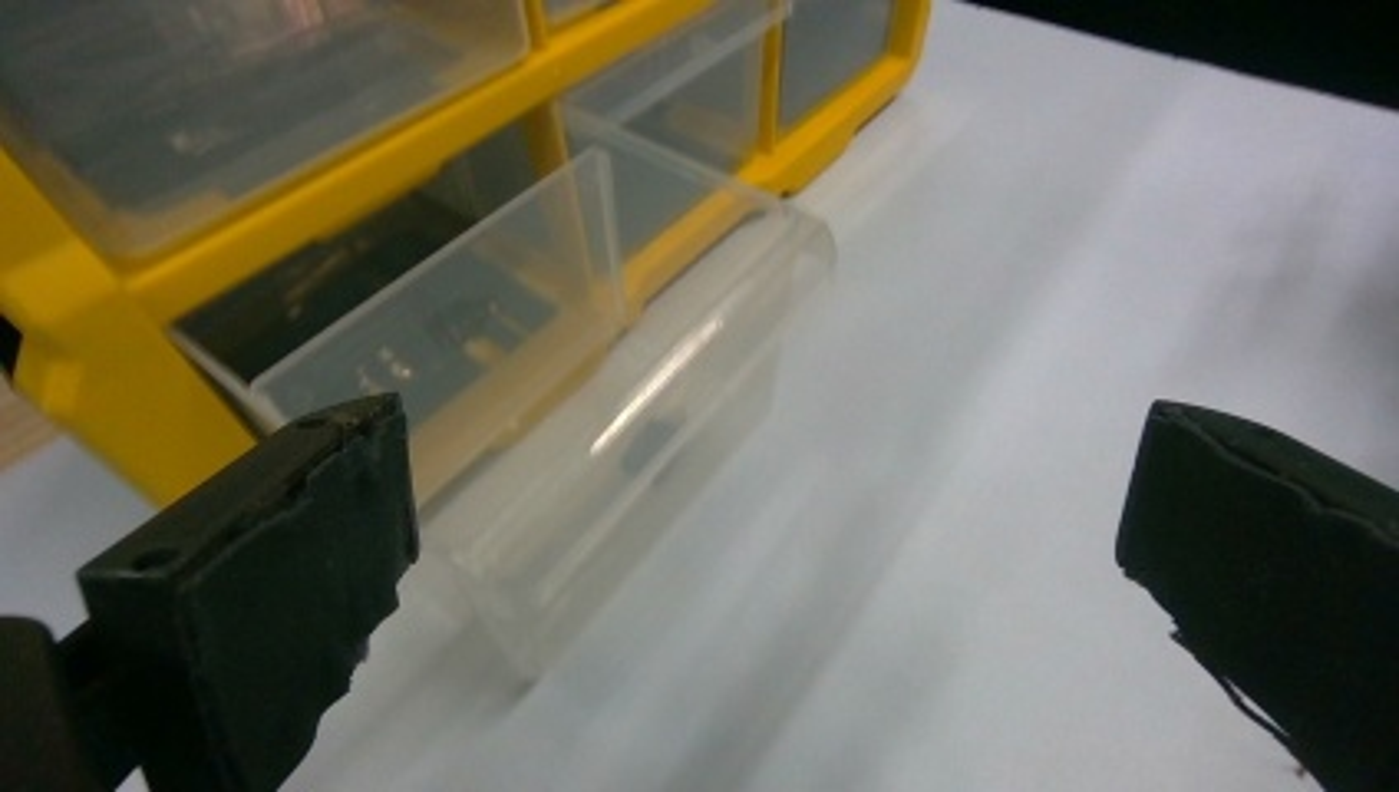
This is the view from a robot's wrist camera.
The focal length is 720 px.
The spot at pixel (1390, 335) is 0.0 cm above the table.
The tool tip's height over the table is 12.0 cm.
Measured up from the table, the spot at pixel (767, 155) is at 2.5 cm.
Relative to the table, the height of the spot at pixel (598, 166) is 9.4 cm.
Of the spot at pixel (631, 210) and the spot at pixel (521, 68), the spot at pixel (521, 68) is higher.
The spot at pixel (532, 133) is 9.3 cm above the table.
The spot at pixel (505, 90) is 11.5 cm above the table.
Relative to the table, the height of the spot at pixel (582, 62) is 11.1 cm.
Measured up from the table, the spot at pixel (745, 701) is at 0.0 cm.
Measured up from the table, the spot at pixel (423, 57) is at 13.1 cm.
